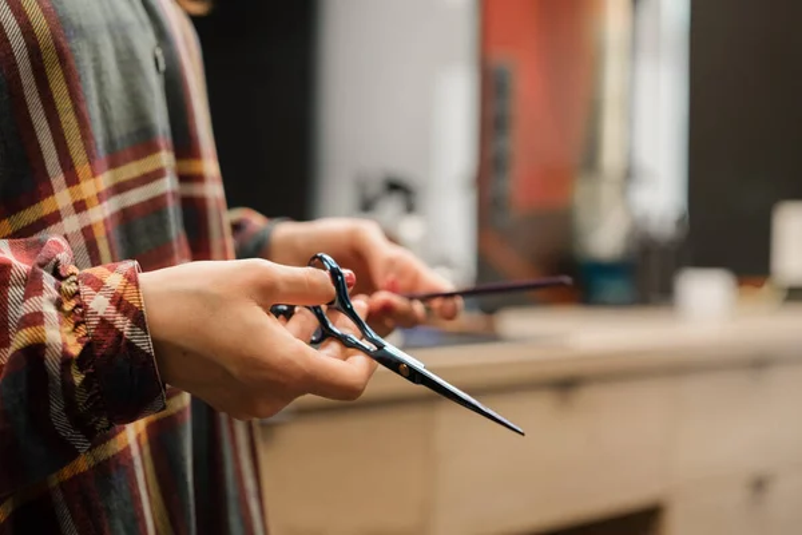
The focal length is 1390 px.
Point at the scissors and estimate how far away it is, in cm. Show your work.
Position in the image: (382, 347)
Edges: (310, 264), (521, 435)
Apparent span = √((521 − 310)² + (435 − 264)²) = 272 px
Real span ≈ 15.4 cm
Depth = focal length × real span / apparent span = 1390 × 15.4 / 272 = 78.7 cm
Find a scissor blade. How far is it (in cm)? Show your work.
Position in the image: (437, 384)
Edges: (377, 351), (524, 434)
Apparent span = √((524 − 377)² + (434 − 351)²) = 169 px
Real span ≈ 9.3 cm
Depth = focal length × real span / apparent span = 1390 × 9.3 / 169 = 76.5 cm
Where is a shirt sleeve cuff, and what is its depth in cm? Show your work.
Position in the image: (119, 344)
Edges: (106, 265), (131, 420)
Apparent span = √((131 − 106)² + (420 − 265)²) = 157 px
Real span ≈ 8.2 cm
Depth = focal length × real span / apparent span = 1390 × 8.2 / 157 = 72.6 cm
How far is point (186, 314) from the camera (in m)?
0.734
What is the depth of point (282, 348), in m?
0.742
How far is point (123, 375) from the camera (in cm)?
72.3
